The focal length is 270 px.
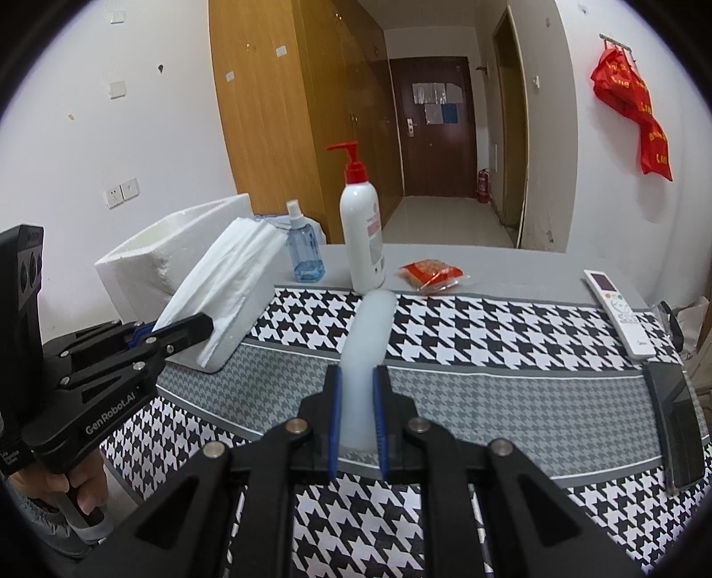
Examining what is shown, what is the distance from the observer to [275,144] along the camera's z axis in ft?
4.140

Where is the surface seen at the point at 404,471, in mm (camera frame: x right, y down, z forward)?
(13, 47, 65)

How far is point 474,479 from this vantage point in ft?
0.203

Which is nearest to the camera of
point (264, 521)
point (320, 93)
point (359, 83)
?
point (264, 521)

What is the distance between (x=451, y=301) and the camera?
1.094ft

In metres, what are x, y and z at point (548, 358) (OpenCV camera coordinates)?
(0.201, 0.059, 0.230)

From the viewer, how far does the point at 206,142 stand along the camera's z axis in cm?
117.4

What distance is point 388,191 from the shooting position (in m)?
2.774

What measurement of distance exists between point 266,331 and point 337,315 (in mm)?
94

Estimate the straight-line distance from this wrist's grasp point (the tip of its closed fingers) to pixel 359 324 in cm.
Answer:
3.0

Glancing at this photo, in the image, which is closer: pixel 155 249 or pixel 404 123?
pixel 155 249

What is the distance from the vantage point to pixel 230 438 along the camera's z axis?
210 mm

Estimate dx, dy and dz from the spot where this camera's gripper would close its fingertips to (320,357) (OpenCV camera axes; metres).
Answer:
(-0.040, 0.022, 0.158)

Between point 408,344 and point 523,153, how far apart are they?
8.622 feet

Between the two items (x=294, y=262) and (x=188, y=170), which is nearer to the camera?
(x=294, y=262)

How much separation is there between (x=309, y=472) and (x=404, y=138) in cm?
386.0

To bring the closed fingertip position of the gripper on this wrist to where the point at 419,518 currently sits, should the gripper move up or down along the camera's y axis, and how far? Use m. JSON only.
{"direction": "down", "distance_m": 0.111}

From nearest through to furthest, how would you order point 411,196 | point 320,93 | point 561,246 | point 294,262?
point 294,262
point 561,246
point 320,93
point 411,196

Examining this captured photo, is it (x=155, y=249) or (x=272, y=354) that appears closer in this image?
(x=155, y=249)

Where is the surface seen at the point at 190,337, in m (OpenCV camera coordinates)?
(-0.104, 0.022, 0.148)

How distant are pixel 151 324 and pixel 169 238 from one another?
105mm

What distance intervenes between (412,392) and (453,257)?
0.273 meters

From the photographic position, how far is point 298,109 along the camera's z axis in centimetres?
111.1

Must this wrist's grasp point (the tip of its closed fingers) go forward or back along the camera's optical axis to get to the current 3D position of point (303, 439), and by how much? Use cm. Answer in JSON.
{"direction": "back", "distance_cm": 5.6}

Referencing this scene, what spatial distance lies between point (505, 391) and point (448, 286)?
0.544ft

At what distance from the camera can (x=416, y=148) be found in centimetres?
317.2

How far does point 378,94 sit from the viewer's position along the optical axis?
2204mm
